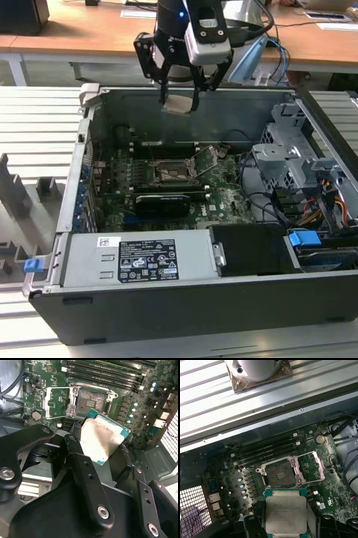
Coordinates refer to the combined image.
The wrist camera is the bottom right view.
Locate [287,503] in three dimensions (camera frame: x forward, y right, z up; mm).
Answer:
(152, 19, -57)

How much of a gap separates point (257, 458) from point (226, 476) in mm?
84

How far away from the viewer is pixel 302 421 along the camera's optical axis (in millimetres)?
299

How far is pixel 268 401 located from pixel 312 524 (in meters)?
0.321

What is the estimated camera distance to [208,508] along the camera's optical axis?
308 mm

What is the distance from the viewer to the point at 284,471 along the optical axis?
0.335m

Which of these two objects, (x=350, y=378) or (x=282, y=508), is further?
(x=350, y=378)

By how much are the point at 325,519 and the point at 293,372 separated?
0.375 m

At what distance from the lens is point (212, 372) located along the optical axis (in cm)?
39.9

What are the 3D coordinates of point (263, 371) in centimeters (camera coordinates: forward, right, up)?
(34.6, -1.2, 18.2)

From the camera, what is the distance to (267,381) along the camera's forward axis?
0.377m

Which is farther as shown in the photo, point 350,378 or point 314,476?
point 350,378

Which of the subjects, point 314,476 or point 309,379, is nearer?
point 314,476

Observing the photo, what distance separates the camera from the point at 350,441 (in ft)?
1.138

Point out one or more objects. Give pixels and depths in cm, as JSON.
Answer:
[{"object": "green circuit board", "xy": [326, 486], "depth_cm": 32.9}]

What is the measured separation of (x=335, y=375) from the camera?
36.8 cm

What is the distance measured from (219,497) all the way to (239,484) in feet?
0.168

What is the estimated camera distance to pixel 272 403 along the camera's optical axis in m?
0.381
